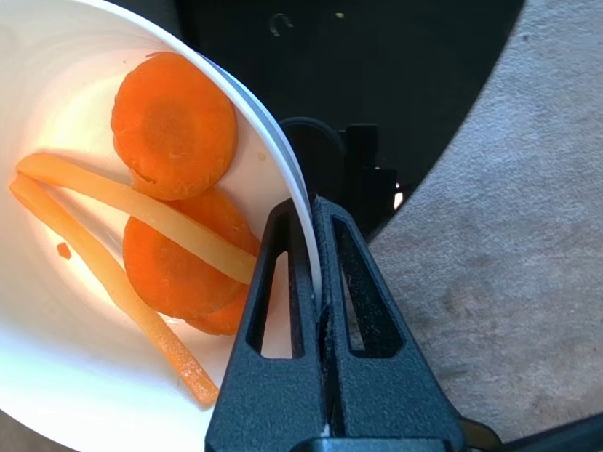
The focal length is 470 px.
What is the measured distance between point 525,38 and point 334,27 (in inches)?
20.12

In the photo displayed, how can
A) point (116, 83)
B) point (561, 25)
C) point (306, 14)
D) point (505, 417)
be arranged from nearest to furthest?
point (116, 83) → point (306, 14) → point (561, 25) → point (505, 417)

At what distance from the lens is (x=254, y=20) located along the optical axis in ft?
1.04

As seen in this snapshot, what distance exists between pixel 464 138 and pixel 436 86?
0.45m

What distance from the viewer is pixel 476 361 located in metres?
0.80

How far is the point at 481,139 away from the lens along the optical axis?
2.386ft

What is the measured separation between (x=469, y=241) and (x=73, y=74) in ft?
2.34

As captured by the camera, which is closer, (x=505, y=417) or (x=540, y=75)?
(x=540, y=75)

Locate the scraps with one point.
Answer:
[174,121]

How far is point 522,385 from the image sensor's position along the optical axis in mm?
797

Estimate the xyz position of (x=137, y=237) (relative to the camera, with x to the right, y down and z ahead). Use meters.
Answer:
(-0.049, 0.004, 0.136)

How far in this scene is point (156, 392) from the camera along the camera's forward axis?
14.5 centimetres

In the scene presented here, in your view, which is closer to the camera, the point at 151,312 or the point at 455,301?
the point at 151,312

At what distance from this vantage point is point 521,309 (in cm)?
77.3

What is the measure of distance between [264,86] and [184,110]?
20.7cm

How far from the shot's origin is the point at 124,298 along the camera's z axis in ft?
0.46

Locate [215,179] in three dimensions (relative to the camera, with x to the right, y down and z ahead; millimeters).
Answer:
(-25, -13, 136)

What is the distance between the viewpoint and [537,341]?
2.560 feet
